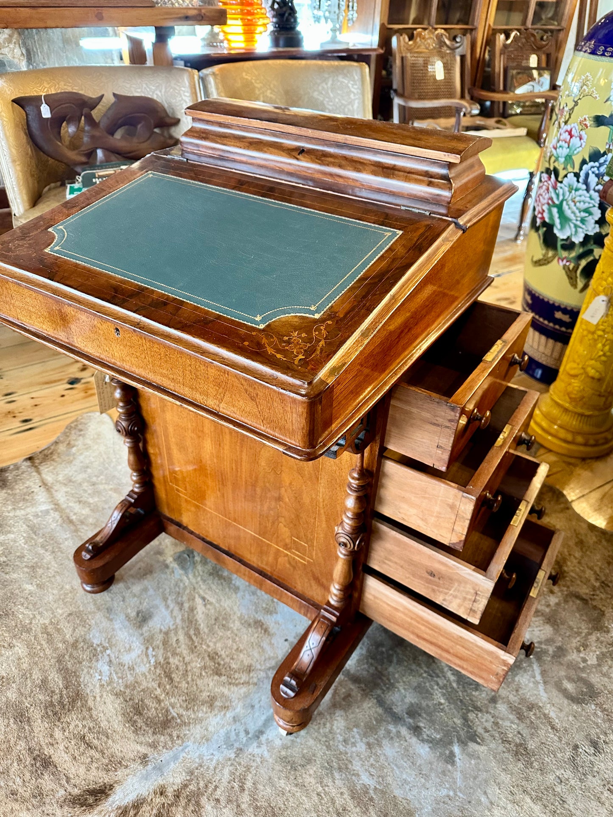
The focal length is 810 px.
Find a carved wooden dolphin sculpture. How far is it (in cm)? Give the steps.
Pixel: (55, 123)
Edge pixels: (46, 94), (74, 167)
Size in pixels = sqrt((74 - 46)^2 + (167 - 94)^2) = 78 px
Actual size ≈ 18.6 cm
Distance from the camera = focal length * actual size / size in pixels = 810 * 18.6 / 78 = 193.2 cm
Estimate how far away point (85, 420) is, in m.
1.935
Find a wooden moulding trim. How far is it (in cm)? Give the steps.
Pixel: (335, 129)
Edge pixels: (186, 110), (485, 149)
Size in pixels = sqrt((485 - 186)^2 + (149 - 110)^2) = 302 px
Actual size ≈ 44.0 cm
Distance from the camera = focal length * actual size / size in pixels = 810 * 44.0 / 302 = 118.0 cm
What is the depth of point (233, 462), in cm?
132.3
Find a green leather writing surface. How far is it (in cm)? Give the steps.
Pixel: (222, 247)
Edge pixels: (55, 225), (369, 265)
Size in pixels = sqrt((369 - 55)^2 + (265 - 225)^2) = 317 px
Actual size ≈ 41.3 cm
Distance from the camera = focal length * actual size / size in pixels = 810 * 41.3 / 317 = 105.5 cm
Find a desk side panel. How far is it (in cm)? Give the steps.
Pixel: (247, 495)
Edge pixels: (139, 399), (335, 556)
Size in pixels = sqrt((335 - 139)^2 + (556 - 399)^2) = 251 px
Actual size ≈ 41.9 cm
Distance from the camera = focal length * actual size / size in pixels = 810 * 41.9 / 251 = 135.2 cm
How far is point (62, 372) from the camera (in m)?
2.139
